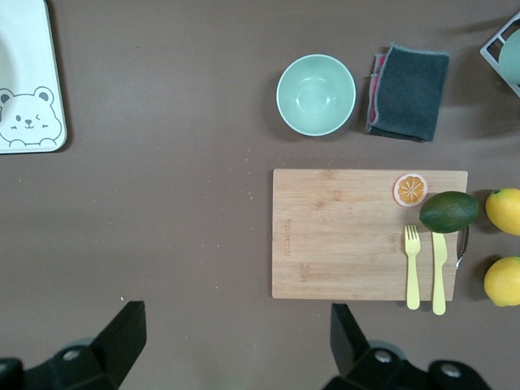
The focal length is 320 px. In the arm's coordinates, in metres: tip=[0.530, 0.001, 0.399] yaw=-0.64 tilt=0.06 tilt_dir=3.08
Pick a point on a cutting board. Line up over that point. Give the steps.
Cutting board: pixel (365, 236)
Where the gripper would land: (265, 196)
Error right in the picture ≈ 0.175 m
Error up in the picture ≈ -0.071 m
Picture right, in the arm's axes = (cos(yaw), sin(yaw)) = (cos(-0.64), sin(-0.64)) = (0.802, -0.597)
Picture up, in the arm's axes = (-sin(yaw), cos(yaw)) = (0.597, 0.802)
Move = error right * picture right + error up * picture up = 0.175 * (0.802, -0.597) + (-0.071) * (0.597, 0.802) = (0.098, -0.161) m
Target = tip + move = (0.530, 0.001) + (0.098, -0.161) = (0.628, -0.160) m
Distance to move = sqrt(0.098^2 + (-0.161)^2) = 0.188 m
Already lined up (within 0.02 m)? 0.188 >= 0.02, so no
